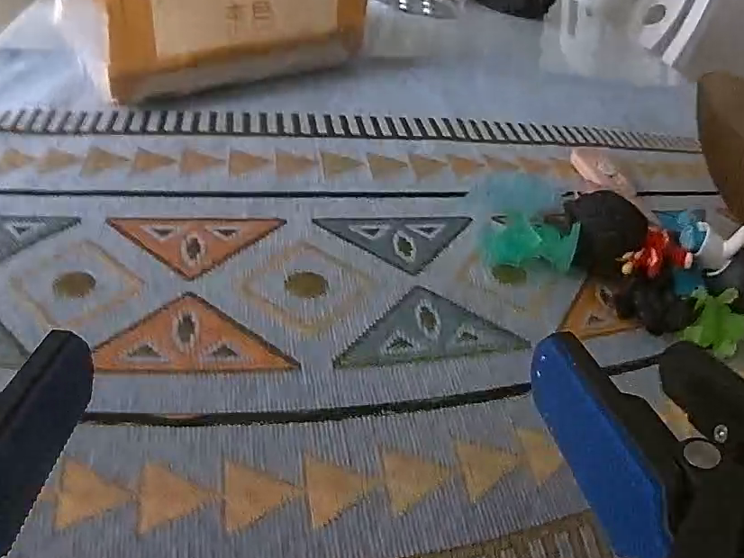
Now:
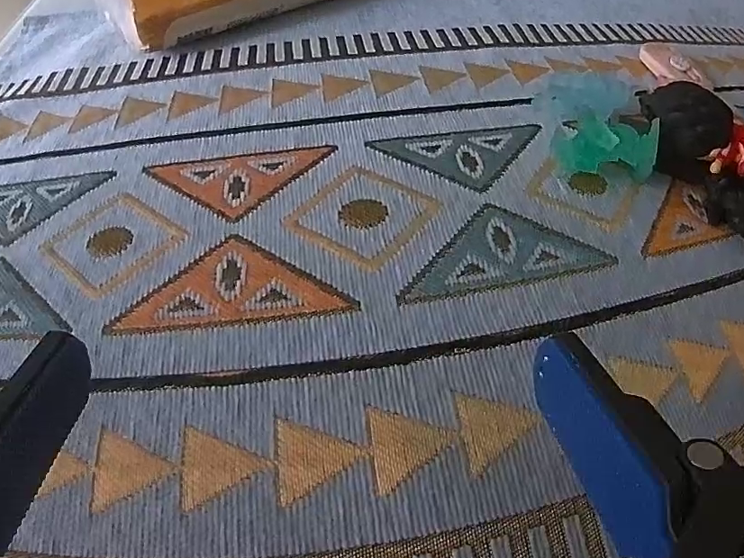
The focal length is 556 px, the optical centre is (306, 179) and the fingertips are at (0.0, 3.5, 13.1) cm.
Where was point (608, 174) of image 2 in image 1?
[529, 268]
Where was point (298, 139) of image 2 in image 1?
[251, 210]
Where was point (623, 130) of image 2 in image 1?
[546, 230]
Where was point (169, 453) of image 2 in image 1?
[128, 482]
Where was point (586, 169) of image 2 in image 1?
[509, 262]
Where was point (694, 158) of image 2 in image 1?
[609, 258]
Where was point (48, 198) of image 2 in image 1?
[14, 234]
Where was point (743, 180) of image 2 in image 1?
[652, 280]
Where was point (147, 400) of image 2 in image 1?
[107, 434]
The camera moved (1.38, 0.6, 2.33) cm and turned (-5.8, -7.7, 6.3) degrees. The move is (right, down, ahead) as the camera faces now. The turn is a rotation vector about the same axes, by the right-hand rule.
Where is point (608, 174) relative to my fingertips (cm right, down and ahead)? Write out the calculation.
Same point in image 1: (529, 268)
Lens distortion: too large to triangulate
Depth by eye ≈ 21.7 cm
Right of the camera ≈ 13.2 cm
Down from the camera ≈ -0.2 cm
Offset = (right, down, depth) - fingertips = (13.2, -0.2, 21.7) - (0.0, 3.5, 13.1) = (13.2, -3.7, 8.6) cm
Would the fingertips close on that exact spot? no
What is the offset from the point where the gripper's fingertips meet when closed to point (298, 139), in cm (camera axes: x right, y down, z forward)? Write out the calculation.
Same point in image 1: (251, 210)
Lens distortion: small
Corrected for the turn = (251, 210) rotated by (5.8, 7.7, -6.3) degrees = (326, 155)
Shift in x = 326 - 298 = 28 px
Pixels from centre = 326 - 306 = 20 px
Depth = (focal length * move right - pixels from centre * move ahead) / shift = (556 * 1.38 - 20 * 2.33) / 28 = (767.28 - 46.6) / 28 = 720.68 / 28 = 25.7 cm
Right of the camera = (x - centre x) * depth / focal length = (298 - 306) * 25.7 / 556 = -0.4 cm
Down from the camera = (y - centre y) * depth / focal length = (139 - 179) * 25.7 / 556 = -1.8 cm
Offset = (right, down, depth) - fingertips = (-0.4, -1.8, 25.7) - (0.0, 3.5, 13.1) = (-0.4, -5.3, 12.6) cm
Would the fingertips close on that exact spot? no
